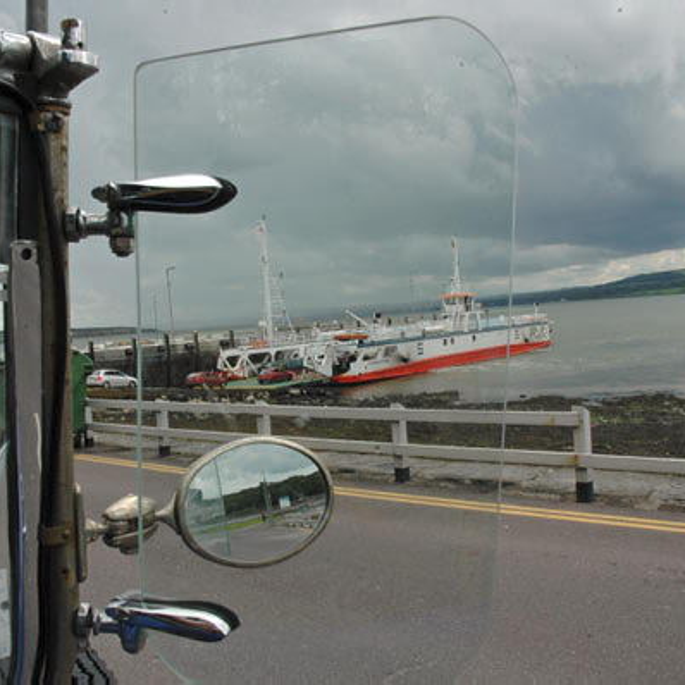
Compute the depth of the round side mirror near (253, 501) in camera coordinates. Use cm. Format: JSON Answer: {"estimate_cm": 72.0}
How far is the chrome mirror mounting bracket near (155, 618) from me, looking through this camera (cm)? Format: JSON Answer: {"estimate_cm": 71.8}
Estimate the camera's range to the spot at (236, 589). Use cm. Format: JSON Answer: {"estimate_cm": 73.9}
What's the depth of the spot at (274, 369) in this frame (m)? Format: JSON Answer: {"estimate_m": 0.898}
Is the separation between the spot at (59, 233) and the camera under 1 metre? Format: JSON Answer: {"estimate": true}
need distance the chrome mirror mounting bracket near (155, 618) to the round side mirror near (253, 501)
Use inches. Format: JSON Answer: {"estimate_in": 4.3}
